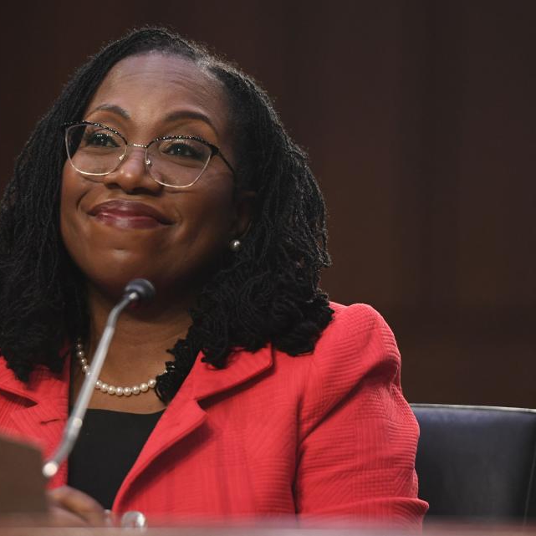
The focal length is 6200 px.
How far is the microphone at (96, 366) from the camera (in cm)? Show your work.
Opposite edges: (144, 279), (42, 474)
True size across the view ≈ 16.6 cm
Size in the image = sqrt((144 - 42)^2 + (474 - 279)^2) = 220 px
Distance = focal length * true size / size in the image = 6200 * 16.6 / 220 = 467.8 cm
